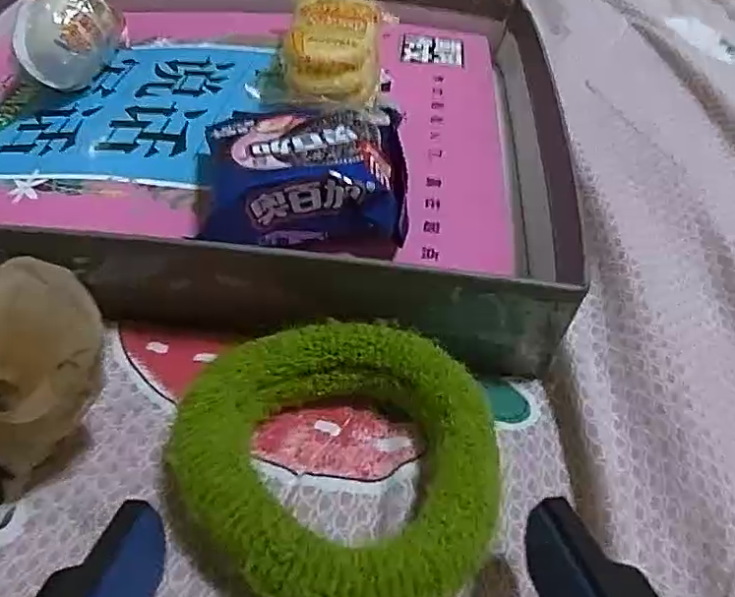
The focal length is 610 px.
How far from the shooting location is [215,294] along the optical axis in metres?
0.160

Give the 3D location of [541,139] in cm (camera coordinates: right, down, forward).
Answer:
(6.8, -6.3, 22.3)

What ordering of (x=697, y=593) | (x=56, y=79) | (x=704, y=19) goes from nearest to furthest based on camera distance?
(x=697, y=593) < (x=56, y=79) < (x=704, y=19)

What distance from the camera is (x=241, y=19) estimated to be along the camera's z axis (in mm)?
311

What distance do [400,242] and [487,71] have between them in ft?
0.484

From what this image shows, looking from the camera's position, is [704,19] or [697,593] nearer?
[697,593]

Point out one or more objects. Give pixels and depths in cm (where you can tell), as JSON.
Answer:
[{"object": "green hair tie", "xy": [335, 479]}, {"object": "box", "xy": [177, 272], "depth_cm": 15.6}]

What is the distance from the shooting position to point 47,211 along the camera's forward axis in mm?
196

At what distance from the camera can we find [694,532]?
0.131 meters

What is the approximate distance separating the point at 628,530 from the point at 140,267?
144 millimetres

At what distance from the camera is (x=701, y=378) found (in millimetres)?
167

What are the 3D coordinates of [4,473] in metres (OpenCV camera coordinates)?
(-0.090, 0.042, 0.126)

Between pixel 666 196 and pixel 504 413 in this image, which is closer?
pixel 504 413

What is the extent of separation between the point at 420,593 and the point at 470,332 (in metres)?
0.075

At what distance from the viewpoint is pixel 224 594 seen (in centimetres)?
11.3

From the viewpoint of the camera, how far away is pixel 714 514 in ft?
0.442

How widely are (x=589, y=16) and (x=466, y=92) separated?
0.526 ft

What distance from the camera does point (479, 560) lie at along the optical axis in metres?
0.113
